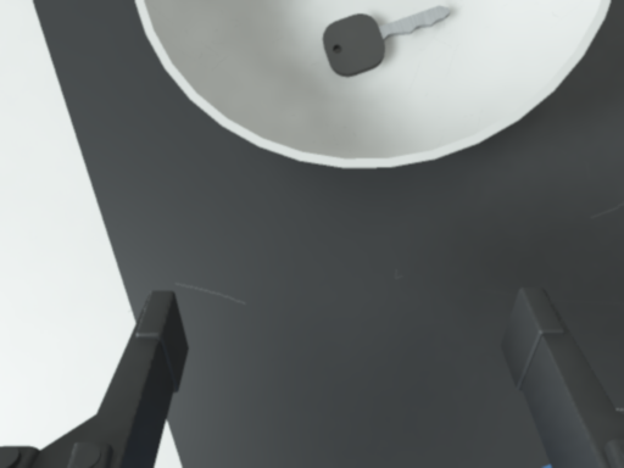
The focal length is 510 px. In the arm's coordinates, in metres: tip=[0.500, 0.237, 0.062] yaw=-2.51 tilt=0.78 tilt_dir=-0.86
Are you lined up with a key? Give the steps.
Key: pixel (369, 39)
Spot straight below the gripper: (349, 308)
Offset right in the image ≈ 0.010 m
Offset up in the image ≈ 0.112 m
Image right, in the arm's axes = (cos(yaw), sin(yaw)) = (cos(-2.51), sin(-2.51)) = (-0.807, -0.590)
Image up, in the arm's axes = (-sin(yaw), cos(yaw)) = (0.590, -0.807)
Move = offset right × image right + offset up × image up = 0.010 × (-0.807, -0.590) + 0.112 × (0.590, -0.807) = (0.058, -0.096) m
Target = tip + move = (0.500, 0.237) + (0.058, -0.096) = (0.558, 0.141) m
Length of the move = √(0.058² + (-0.096)²) = 0.112 m
Lined up (within 0.02 m)? 0.112 ≥ 0.02, so no
